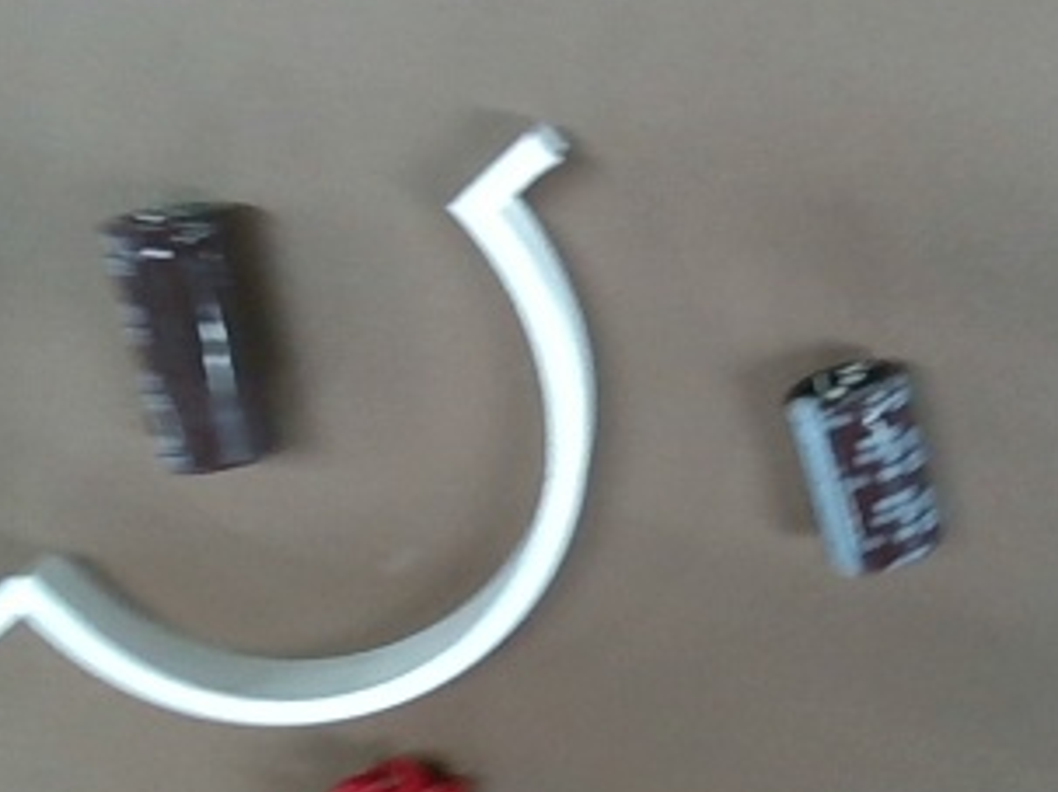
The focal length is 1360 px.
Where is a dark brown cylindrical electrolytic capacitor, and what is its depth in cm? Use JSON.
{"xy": [186, 259], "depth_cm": 31.4}
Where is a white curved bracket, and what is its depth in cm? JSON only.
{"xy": [211, 682], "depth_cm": 35.8}
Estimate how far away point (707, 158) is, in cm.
32.6
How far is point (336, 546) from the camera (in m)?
0.362
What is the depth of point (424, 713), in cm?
37.9
